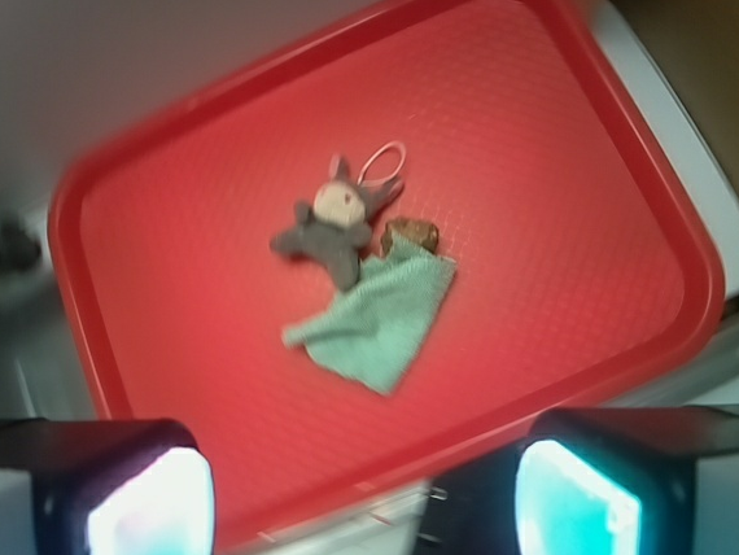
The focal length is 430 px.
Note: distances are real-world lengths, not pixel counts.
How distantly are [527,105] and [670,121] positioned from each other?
0.319ft

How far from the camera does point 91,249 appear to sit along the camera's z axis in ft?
1.027

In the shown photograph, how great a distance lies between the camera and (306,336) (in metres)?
0.268

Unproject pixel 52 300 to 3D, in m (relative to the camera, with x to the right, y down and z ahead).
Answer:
(-0.249, 0.017, 0.314)

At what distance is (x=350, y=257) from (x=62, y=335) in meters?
0.238

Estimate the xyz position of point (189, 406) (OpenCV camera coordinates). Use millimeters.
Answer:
(-125, 90, 287)

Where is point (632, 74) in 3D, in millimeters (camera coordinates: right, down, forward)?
(180, -139, 289)

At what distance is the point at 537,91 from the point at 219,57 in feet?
0.734

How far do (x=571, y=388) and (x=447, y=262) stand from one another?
106 millimetres

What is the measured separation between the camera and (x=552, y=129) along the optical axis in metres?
0.288

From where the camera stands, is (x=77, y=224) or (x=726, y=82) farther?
(x=77, y=224)

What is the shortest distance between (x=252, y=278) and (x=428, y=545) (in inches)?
8.01

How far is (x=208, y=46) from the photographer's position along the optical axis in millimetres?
290

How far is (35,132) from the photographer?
0.955ft

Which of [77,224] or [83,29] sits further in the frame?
[77,224]

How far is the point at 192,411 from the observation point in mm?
286

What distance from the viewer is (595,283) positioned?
27.1cm

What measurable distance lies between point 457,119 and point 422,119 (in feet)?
0.078

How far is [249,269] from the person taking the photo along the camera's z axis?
29.6 centimetres

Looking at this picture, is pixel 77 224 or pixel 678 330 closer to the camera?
pixel 678 330

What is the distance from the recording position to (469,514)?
24.5cm
